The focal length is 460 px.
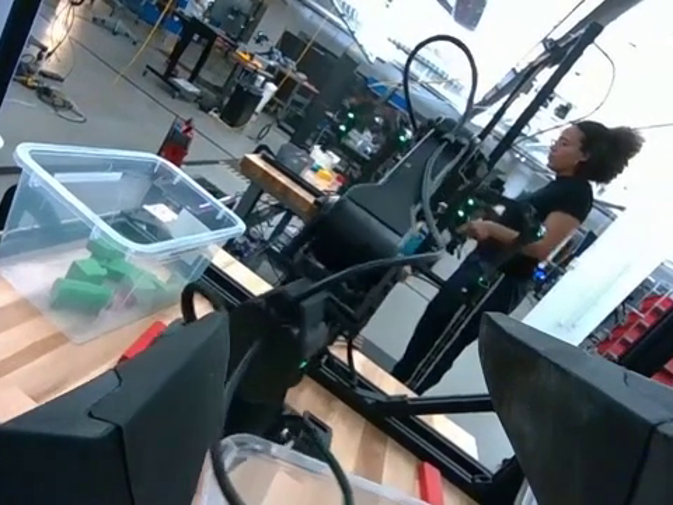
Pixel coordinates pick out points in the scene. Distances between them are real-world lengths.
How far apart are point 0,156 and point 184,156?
3.957 feet

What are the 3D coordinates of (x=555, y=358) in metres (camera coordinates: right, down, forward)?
(0.039, 0.019, 0.082)

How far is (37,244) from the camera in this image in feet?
1.51

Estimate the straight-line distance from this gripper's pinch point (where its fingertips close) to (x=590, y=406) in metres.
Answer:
0.05

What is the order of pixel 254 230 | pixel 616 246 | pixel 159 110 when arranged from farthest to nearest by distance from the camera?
pixel 159 110 > pixel 616 246 > pixel 254 230

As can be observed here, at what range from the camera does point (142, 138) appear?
3758 mm

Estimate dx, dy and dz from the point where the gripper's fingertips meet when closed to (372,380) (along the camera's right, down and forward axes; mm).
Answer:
(56, 204, 686)

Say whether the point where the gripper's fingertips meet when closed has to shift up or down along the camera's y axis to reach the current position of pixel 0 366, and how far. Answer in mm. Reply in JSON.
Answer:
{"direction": "down", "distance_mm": 86}

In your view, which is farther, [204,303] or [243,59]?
[243,59]

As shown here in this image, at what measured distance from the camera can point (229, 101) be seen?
16.168ft

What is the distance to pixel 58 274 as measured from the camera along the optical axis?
462 mm

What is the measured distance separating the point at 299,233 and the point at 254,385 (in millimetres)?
120

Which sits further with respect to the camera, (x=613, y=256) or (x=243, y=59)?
(x=243, y=59)

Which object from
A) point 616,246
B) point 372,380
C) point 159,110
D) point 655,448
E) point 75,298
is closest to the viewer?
point 655,448

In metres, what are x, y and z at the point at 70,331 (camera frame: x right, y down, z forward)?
(-0.288, 0.086, 0.477)

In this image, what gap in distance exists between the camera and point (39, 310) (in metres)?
0.48

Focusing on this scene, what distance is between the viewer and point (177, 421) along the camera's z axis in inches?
2.94

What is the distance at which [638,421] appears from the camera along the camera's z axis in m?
0.06

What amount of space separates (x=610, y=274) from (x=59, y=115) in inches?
191.28

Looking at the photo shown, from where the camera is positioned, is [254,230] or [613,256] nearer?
[254,230]

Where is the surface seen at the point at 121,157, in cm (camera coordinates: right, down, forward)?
(-28.4, -12.5, 58.6)

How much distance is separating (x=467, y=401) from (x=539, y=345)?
2.071ft

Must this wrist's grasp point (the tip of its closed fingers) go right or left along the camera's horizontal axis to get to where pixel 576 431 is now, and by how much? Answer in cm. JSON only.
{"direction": "right", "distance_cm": 3.4}

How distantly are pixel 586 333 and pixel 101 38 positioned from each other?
6061 mm

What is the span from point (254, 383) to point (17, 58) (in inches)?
105.34

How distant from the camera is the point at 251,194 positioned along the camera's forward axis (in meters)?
1.82

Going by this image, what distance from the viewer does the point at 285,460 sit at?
1.055ft
